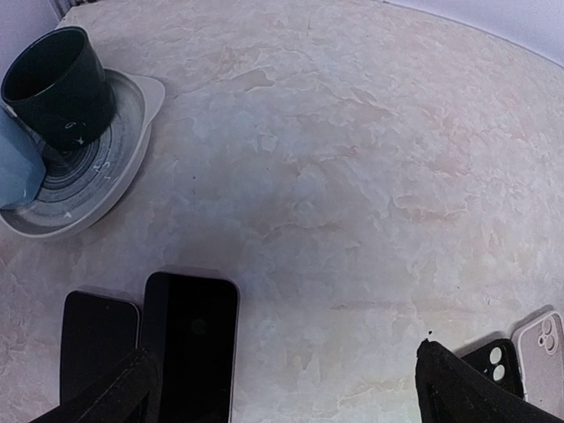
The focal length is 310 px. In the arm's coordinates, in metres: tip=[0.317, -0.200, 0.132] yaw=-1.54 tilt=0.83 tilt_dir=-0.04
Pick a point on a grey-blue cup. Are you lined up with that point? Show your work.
Grey-blue cup: pixel (22, 167)
Where the gripper would land if it went straight down: (274, 345)
Error right in the picture: about -0.208 m
Error up in the picture: about 0.120 m
Picture right, in the arm's axes = (cos(yaw), sin(yaw)) = (cos(-1.54), sin(-1.54)) = (0.031, -1.000)
Picture up, in the arm's axes = (-sin(yaw), cos(yaw)) = (1.000, 0.031)
Move = error right * picture right + error up * picture up = -0.208 * (0.031, -1.000) + 0.120 * (1.000, 0.031) = (0.114, 0.212) m
New position = tip + move = (0.317, -0.200) + (0.114, 0.212) = (0.431, 0.012) m
Distance to move = sqrt(0.114^2 + 0.212^2) = 0.241 m
Lined up (within 0.02 m)? 0.241 >= 0.02, so no
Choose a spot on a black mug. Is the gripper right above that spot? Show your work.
Black mug: pixel (57, 90)
Where the gripper would land if it went straight down: (274, 345)
Error right in the picture: about -0.163 m
Error up in the picture: about 0.164 m
Picture right, in the arm's axes = (cos(yaw), sin(yaw)) = (cos(-1.54), sin(-1.54)) = (0.031, -1.000)
Picture up, in the arm's axes = (-sin(yaw), cos(yaw)) = (1.000, 0.031)
Move = error right * picture right + error up * picture up = -0.163 * (0.031, -1.000) + 0.164 * (1.000, 0.031) = (0.159, 0.168) m
New position = tip + move = (0.317, -0.200) + (0.159, 0.168) = (0.476, -0.032) m
Distance to move = sqrt(0.159^2 + 0.168^2) = 0.231 m
Lined up (within 0.02 m)? 0.231 >= 0.02, so no
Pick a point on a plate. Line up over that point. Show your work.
Plate: pixel (86, 180)
Where the gripper would land if it went straight down: (274, 345)
Error right in the picture: about -0.165 m
Error up in the picture: about 0.129 m
Picture right, in the arm's axes = (cos(yaw), sin(yaw)) = (cos(-1.54), sin(-1.54)) = (0.031, -1.000)
Picture up, in the arm's axes = (-sin(yaw), cos(yaw)) = (1.000, 0.031)
Move = error right * picture right + error up * picture up = -0.165 * (0.031, -1.000) + 0.129 * (1.000, 0.031) = (0.124, 0.169) m
New position = tip + move = (0.317, -0.200) + (0.124, 0.169) = (0.441, -0.031) m
Distance to move = sqrt(0.124^2 + 0.169^2) = 0.210 m
Lined up before the move (within 0.02 m)? 0.210 >= 0.02, so no
